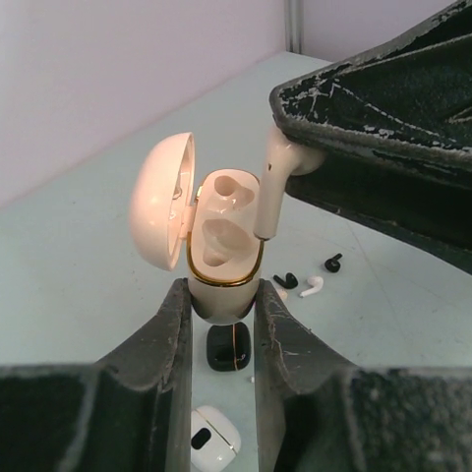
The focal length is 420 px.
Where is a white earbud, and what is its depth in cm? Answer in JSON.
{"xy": [315, 280], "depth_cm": 47.2}
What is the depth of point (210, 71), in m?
0.864
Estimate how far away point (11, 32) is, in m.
0.577
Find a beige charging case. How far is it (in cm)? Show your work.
Position in the image: (213, 221)
Edges: (136, 184), (259, 267)
Size in the image = sqrt((259 - 136)^2 + (267 - 184)^2) = 148 px
Physical size: about 4.2 cm
Distance from the camera = focal length * physical size / size in the image = 420 * 4.2 / 148 = 11.9 cm
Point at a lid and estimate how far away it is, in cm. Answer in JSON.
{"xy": [158, 210], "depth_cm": 11.2}
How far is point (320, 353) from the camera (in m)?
0.083
